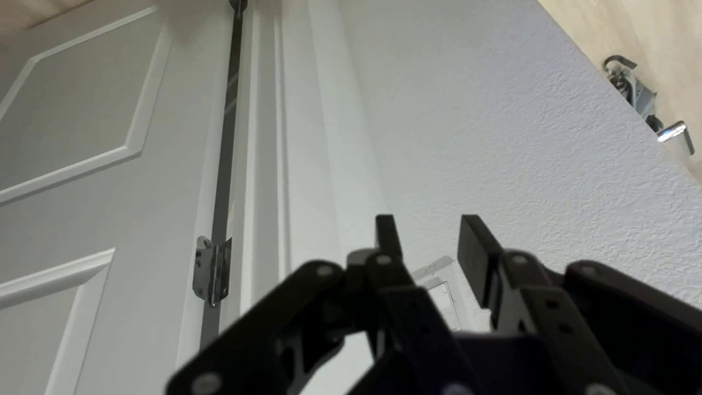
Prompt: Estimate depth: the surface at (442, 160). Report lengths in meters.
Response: About 0.64 meters

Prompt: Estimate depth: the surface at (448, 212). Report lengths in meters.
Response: About 0.60 meters

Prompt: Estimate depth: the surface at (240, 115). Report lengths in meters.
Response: About 0.68 meters

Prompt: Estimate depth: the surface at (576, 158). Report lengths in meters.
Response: About 0.50 meters

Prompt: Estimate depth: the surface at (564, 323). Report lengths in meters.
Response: About 0.09 meters

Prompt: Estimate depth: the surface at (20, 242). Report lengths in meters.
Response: About 0.64 meters

